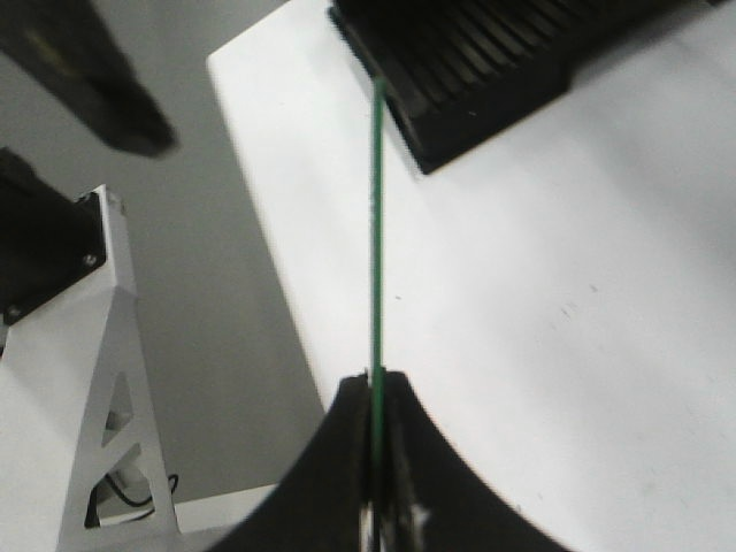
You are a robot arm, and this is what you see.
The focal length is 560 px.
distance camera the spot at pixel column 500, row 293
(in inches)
Somewhere near 10.9 inches.
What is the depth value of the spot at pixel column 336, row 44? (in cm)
Looks like 43.5 centimetres.
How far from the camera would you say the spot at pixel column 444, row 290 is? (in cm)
I'd say 29.2 centimetres.
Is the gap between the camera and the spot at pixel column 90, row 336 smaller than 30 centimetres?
no
